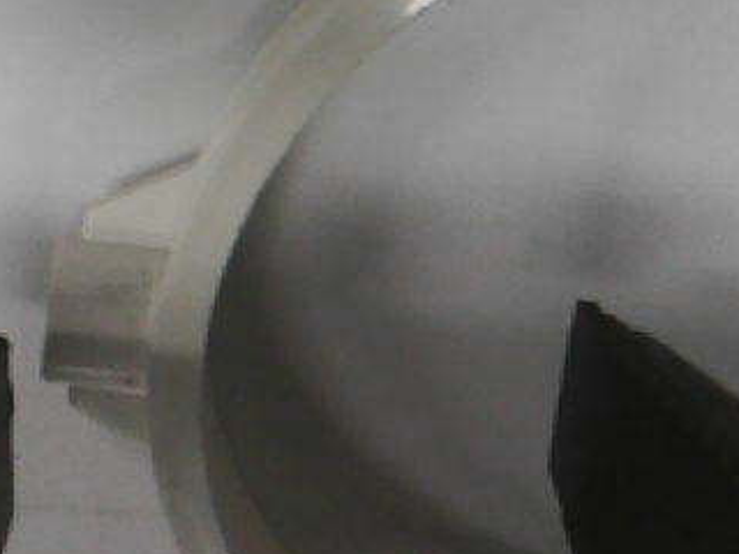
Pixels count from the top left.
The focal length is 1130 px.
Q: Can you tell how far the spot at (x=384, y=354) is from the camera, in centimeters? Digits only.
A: 14.9
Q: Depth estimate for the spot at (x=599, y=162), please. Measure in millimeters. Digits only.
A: 144
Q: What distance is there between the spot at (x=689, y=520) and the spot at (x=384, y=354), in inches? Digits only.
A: 2.2
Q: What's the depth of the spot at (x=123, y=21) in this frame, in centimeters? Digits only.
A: 13.2
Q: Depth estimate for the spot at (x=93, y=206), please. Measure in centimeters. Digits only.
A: 13.7
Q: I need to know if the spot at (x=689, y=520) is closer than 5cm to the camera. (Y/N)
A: N
